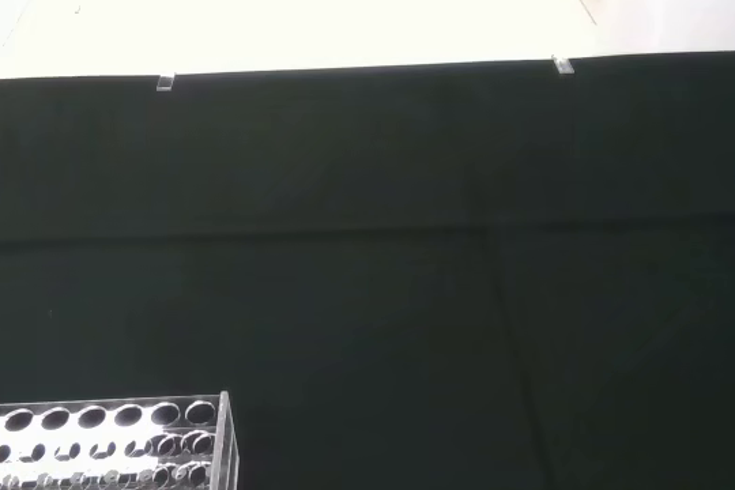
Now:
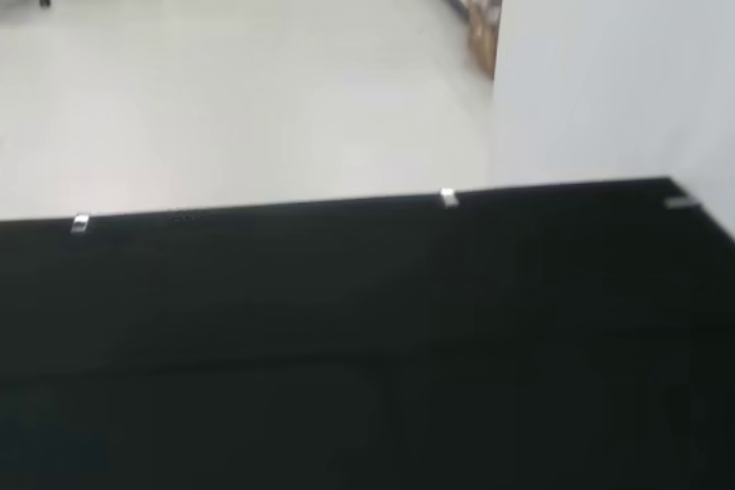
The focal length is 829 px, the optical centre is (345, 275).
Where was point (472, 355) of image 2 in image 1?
[589, 237]
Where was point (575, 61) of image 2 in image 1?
out of view
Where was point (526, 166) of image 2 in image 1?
[641, 39]
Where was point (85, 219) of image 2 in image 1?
[170, 77]
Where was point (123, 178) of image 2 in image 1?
[203, 49]
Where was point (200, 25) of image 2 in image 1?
out of view
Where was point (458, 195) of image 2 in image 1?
[572, 62]
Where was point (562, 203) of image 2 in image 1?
[694, 74]
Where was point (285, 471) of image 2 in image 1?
[382, 348]
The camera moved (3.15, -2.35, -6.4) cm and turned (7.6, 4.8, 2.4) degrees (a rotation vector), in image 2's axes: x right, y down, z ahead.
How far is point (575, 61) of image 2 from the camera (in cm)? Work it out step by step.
Same point in image 1: out of view, so can't triangulate
Depth ≈ 142.9 cm
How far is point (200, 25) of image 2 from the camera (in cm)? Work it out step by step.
Same point in image 1: out of view, so can't triangulate
Depth ≈ 369.4 cm
